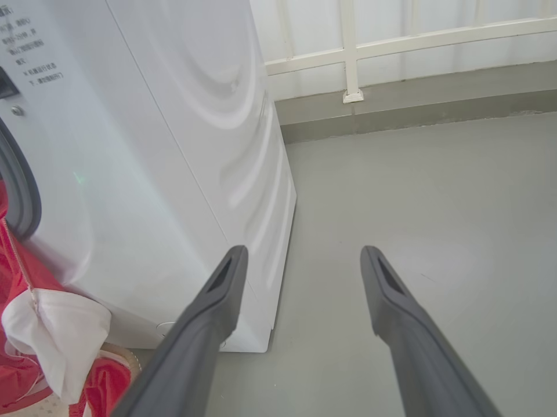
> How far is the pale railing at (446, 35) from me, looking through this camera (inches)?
Measured from the camera, the pale railing at (446, 35) is 37.0 in away.
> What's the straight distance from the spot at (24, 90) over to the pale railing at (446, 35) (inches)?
The vector from the spot at (24, 90) to the pale railing at (446, 35) has a length of 45.1 in.
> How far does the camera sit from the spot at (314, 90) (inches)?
From the viewpoint of this photo, the spot at (314, 90) is 47.5 in away.
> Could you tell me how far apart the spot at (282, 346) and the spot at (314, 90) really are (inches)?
The real-world distance between the spot at (282, 346) and the spot at (314, 90) is approximately 40.7 in.
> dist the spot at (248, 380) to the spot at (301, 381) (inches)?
Measured point to point, the spot at (248, 380) and the spot at (301, 381) are 3.7 in apart.
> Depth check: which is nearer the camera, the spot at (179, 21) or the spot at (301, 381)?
Between the spot at (179, 21) and the spot at (301, 381), the one more in the foreground is the spot at (179, 21).
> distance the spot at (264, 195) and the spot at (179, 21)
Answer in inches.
The spot at (179, 21) lies at a distance from the spot at (264, 195) of about 11.4 in.
